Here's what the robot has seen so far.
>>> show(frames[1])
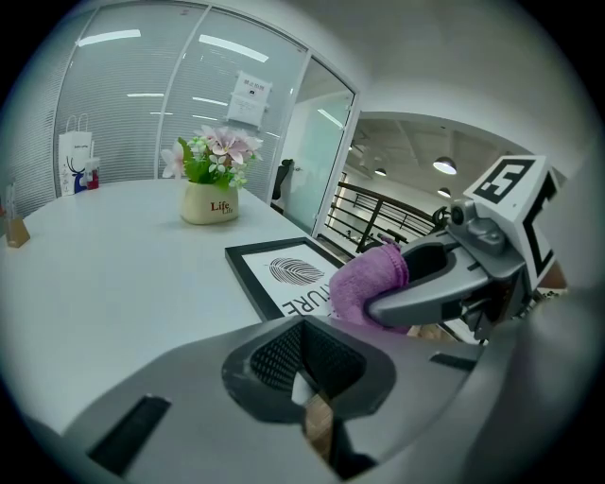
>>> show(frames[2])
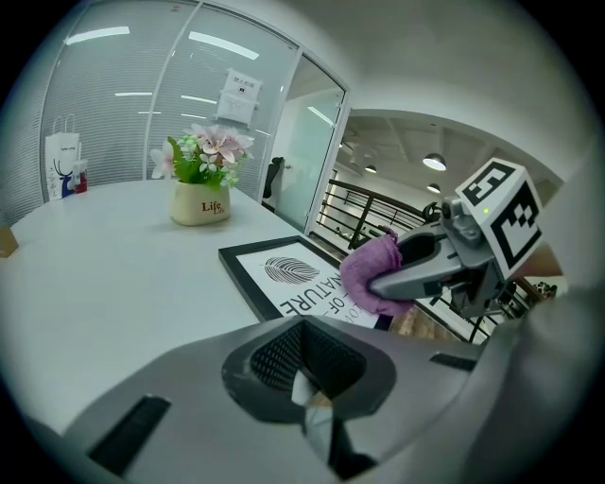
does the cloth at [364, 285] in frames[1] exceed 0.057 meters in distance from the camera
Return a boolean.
True
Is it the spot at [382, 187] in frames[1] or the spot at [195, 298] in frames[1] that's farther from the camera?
spot at [382, 187] in frames[1]
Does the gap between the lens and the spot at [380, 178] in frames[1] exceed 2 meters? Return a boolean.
True
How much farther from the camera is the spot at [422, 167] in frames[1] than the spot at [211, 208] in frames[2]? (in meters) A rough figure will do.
2.7
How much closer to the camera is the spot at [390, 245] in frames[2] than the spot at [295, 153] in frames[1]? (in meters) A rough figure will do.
2.4
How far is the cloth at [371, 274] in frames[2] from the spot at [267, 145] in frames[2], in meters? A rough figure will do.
1.6
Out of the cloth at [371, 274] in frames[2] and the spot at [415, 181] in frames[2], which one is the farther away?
spot at [415, 181] in frames[2]
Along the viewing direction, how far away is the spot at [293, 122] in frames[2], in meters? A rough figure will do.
2.2
